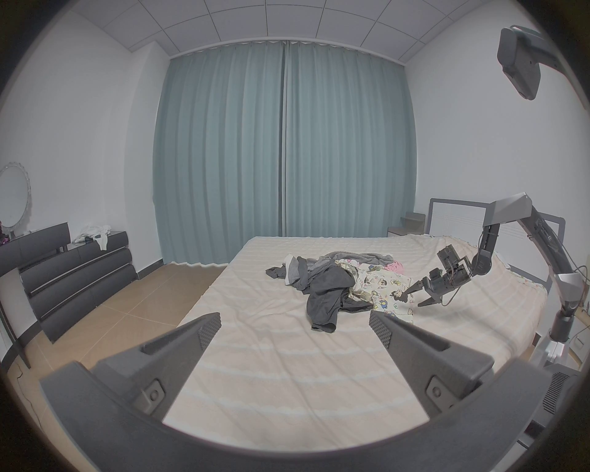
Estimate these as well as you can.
- less depth (the spot at (422,151) vs the spot at (299,295)): The spot at (299,295)
- the spot at (295,165) z-depth: 1.6 m
- nearer to lens (the spot at (309,308) / the spot at (249,185)): The spot at (309,308)
- the spot at (395,198) camera range: 1.8 m
- the spot at (273,221) range from camera: 1.7 m
- line length the spot at (273,221) to the spot at (309,308): 1.3 m
